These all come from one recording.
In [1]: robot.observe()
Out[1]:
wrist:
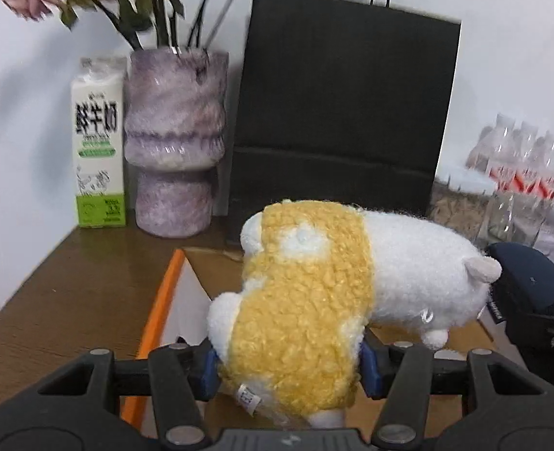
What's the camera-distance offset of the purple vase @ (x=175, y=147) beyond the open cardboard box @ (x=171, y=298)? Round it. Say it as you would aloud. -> sixteen centimetres
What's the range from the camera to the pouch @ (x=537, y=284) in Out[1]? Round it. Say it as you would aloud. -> sixteen centimetres
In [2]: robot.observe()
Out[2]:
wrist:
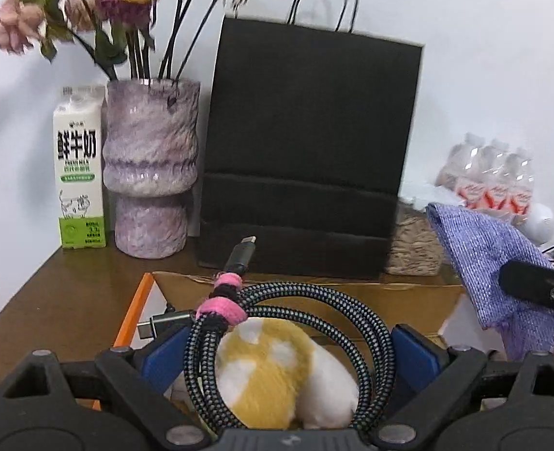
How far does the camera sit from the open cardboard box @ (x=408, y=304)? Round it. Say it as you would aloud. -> thirty-five centimetres
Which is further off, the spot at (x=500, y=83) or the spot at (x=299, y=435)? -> the spot at (x=500, y=83)
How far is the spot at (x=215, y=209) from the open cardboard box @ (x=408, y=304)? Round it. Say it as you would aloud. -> twenty-six centimetres
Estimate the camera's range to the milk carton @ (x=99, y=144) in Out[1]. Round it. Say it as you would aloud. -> forty-three centimetres
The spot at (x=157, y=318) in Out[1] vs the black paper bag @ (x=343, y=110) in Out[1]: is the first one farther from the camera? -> no
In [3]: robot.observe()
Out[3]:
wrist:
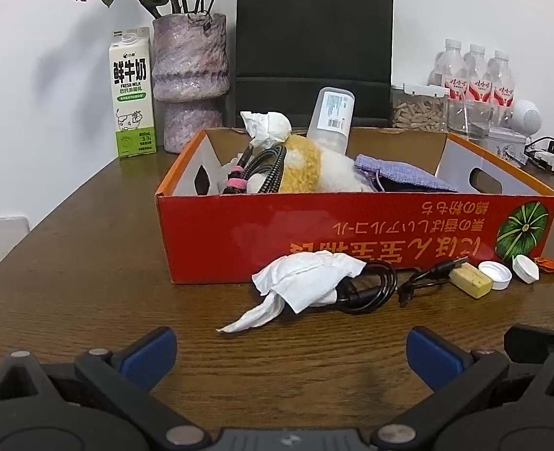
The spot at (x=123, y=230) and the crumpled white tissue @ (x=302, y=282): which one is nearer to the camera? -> the crumpled white tissue @ (x=302, y=282)
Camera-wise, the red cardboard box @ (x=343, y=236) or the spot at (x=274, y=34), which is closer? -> the red cardboard box @ (x=343, y=236)
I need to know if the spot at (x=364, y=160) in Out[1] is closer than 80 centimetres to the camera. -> yes
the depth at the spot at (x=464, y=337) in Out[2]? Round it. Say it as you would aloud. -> thirty-three centimetres
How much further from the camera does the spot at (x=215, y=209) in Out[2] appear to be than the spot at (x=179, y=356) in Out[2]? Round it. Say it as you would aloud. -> thirty-three centimetres
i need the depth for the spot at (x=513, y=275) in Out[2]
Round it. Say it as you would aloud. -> sixteen centimetres
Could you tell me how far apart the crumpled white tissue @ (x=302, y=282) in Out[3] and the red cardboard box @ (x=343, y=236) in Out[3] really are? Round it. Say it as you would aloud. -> five centimetres
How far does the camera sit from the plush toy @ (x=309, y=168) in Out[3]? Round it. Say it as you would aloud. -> thirty-three centimetres
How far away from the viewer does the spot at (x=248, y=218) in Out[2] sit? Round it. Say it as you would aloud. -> forty-seven centimetres
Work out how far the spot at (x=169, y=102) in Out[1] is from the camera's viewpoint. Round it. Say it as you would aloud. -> thirty-eight centimetres
